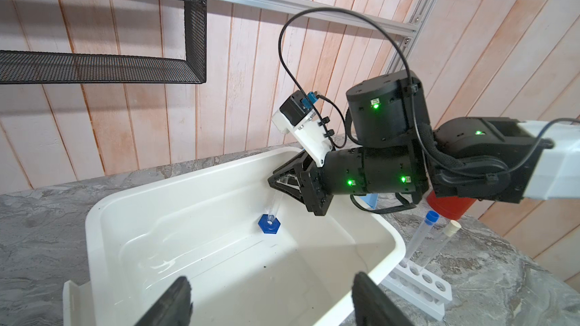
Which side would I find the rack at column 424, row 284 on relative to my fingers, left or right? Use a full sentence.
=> The side of the gripper that the rack at column 424, row 284 is on is the right.
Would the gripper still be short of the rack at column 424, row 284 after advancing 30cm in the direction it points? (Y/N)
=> N
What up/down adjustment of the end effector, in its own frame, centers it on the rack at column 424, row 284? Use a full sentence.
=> For the arm to point straight at the rack at column 424, row 284, its up/down shift in the gripper's own frame is 27.9cm down.
